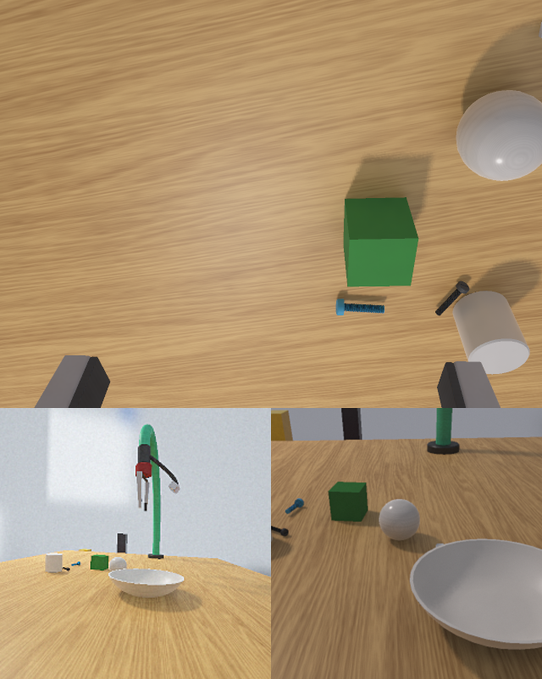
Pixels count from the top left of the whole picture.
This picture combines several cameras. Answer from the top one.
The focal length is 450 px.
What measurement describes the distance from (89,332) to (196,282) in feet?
0.48

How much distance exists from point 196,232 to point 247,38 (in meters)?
0.17

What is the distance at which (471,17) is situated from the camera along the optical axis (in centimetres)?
26.4

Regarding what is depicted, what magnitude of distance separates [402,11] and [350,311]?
276 millimetres

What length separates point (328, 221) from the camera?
36.5 centimetres

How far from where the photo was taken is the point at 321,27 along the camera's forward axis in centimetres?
27.4

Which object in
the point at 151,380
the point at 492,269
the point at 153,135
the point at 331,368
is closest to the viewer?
the point at 153,135

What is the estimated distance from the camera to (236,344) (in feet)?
1.55

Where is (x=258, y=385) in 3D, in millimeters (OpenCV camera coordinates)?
(-15, 209, 518)

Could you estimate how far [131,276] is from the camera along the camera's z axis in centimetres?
41.8

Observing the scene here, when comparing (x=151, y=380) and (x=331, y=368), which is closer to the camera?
(x=331, y=368)

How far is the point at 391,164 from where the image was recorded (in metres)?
0.33

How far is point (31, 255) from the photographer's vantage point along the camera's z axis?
0.41m

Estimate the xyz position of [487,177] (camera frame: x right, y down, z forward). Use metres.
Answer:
(0.138, -0.017, 0.277)

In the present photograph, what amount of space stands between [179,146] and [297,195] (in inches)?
3.79

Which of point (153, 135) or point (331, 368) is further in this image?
point (331, 368)

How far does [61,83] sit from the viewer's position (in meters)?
0.31
